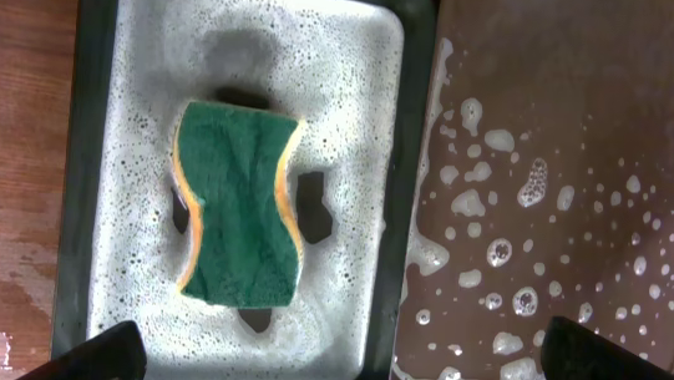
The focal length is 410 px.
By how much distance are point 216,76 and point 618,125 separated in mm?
311

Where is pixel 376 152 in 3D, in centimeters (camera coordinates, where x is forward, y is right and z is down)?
(27.3, 2.7, -2.5)

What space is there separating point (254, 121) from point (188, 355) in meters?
0.152

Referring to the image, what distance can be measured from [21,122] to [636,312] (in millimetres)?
471

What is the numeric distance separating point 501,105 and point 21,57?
0.304m

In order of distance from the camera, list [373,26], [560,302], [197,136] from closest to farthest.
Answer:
1. [197,136]
2. [373,26]
3. [560,302]

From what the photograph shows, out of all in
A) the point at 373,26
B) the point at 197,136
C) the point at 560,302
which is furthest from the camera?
the point at 560,302

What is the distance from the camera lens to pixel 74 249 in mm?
224

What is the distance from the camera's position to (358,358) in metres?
0.279

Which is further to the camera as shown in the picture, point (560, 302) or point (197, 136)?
point (560, 302)

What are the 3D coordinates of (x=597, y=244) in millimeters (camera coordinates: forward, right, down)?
(324, 214, 45)

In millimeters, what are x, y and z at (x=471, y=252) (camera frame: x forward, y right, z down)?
(297, 100, 46)

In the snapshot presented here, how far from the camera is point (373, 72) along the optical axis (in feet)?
0.884

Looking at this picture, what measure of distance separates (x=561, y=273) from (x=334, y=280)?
18.7 centimetres

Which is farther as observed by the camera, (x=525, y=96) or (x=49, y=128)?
(x=525, y=96)

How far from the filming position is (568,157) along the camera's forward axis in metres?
0.312

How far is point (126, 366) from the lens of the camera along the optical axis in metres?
0.089

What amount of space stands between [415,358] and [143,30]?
10.99 inches

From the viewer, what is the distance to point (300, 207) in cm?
26.4

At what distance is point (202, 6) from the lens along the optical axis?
24.4 cm

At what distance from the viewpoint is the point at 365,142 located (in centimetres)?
27.1

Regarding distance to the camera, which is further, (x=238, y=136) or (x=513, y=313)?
(x=513, y=313)

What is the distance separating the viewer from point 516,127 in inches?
11.81
